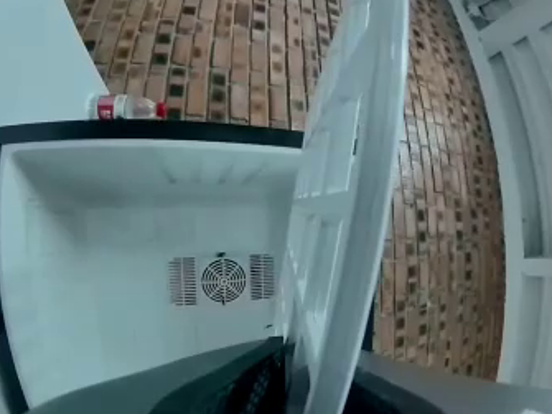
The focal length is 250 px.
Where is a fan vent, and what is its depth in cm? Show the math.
Pixel: (224, 276)
Opposite edges: (223, 258), (223, 304)
Apparent size = 304 − 258 = 46 px
True size ≈ 8.5 cm
Depth = focal length × true size / apparent size = 250 × 8.5 / 46 = 46.2 cm
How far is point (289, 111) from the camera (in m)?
0.711
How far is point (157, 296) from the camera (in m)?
0.394
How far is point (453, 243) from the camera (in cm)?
91.8
